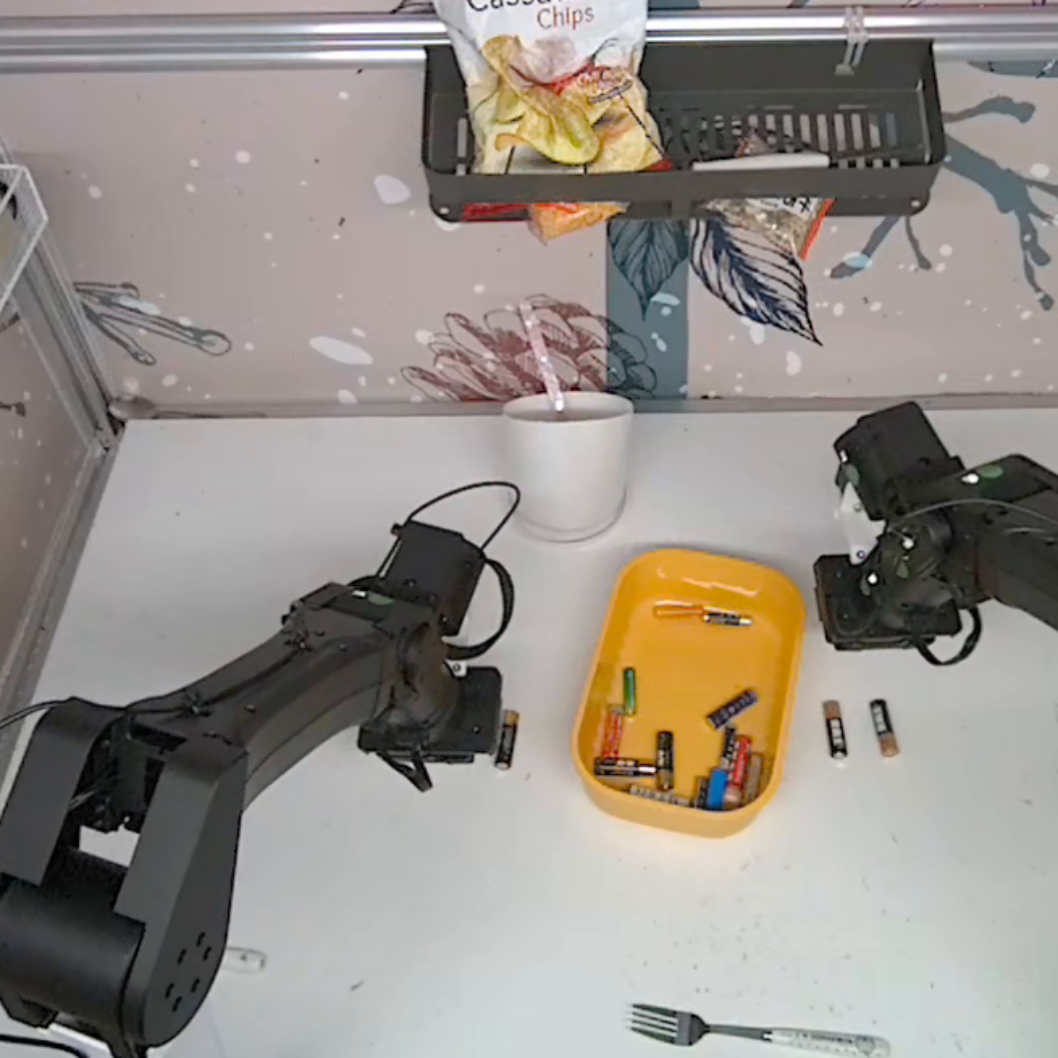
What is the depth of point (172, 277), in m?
1.18
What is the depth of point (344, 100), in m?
1.03
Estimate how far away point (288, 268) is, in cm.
117.2
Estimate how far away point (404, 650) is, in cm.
69.8
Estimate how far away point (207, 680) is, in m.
0.58
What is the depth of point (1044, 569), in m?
0.64
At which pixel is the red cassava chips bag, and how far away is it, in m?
(545, 31), 0.860 m
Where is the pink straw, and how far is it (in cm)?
(533, 330), 109.4 cm
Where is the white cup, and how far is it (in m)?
(564, 457), 1.041 m
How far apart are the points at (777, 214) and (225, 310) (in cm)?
60.3
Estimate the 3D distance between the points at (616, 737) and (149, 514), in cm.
52.4
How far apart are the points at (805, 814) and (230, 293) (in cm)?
75.1
